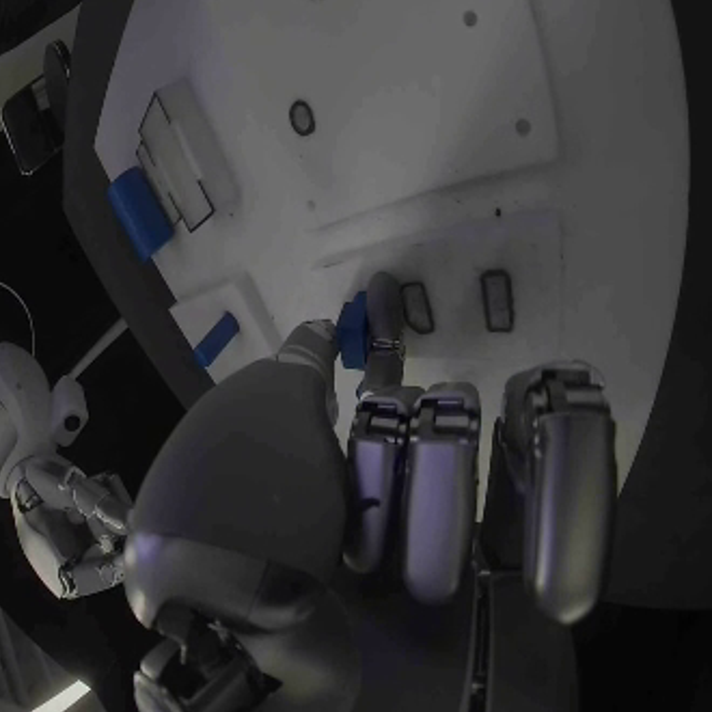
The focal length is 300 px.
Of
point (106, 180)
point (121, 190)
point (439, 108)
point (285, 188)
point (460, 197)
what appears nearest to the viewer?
point (439, 108)

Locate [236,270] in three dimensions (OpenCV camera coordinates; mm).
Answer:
(-89, -52, 207)

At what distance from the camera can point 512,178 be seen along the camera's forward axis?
0.304 feet

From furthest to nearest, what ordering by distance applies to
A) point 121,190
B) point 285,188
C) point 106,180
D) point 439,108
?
point 106,180
point 121,190
point 285,188
point 439,108

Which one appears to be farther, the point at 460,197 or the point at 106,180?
the point at 106,180

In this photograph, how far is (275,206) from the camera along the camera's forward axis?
0.504 ft

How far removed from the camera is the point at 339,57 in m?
0.09

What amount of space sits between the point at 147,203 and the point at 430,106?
0.22 meters

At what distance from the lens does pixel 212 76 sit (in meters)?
0.12

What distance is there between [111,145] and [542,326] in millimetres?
348

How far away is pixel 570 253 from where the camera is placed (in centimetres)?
9.5

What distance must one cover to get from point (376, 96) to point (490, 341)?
0.10 meters

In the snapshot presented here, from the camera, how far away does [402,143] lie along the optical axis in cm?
9.8

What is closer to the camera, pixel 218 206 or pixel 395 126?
pixel 395 126

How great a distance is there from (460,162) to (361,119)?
0.128ft

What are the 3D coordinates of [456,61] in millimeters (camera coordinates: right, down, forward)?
(34, -73, 73)

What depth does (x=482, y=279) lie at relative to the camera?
0.11 meters

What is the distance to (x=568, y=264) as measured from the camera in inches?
3.86

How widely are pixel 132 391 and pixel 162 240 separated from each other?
1.33 meters

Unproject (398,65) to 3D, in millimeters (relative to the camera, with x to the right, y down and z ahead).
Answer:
(16, -78, 81)

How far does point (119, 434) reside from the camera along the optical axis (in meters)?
1.05

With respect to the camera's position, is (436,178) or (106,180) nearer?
(436,178)
